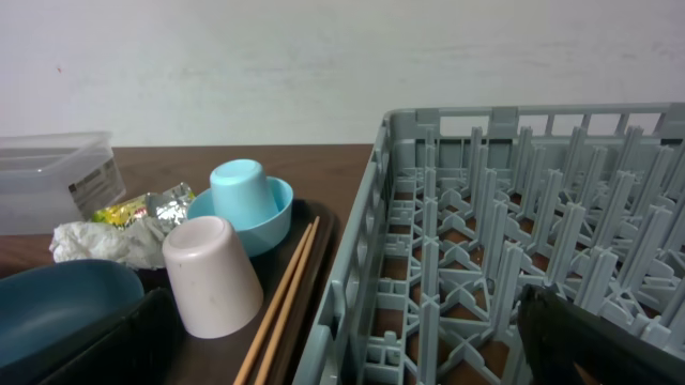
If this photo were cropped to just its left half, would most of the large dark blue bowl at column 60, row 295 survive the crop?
yes
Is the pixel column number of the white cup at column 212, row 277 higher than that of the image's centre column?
no
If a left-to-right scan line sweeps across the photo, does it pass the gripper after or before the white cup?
after
